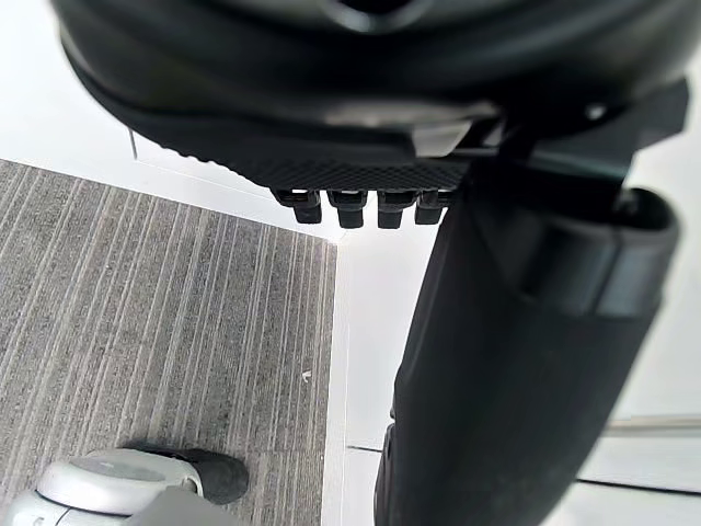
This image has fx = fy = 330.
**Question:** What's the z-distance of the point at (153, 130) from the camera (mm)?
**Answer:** 58 mm

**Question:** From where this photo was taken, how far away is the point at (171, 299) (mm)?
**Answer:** 566 mm

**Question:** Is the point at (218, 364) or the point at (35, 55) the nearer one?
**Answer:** The point at (35, 55)

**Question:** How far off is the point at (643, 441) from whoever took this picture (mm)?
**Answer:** 172 mm

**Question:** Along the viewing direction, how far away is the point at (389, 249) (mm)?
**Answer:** 503 mm

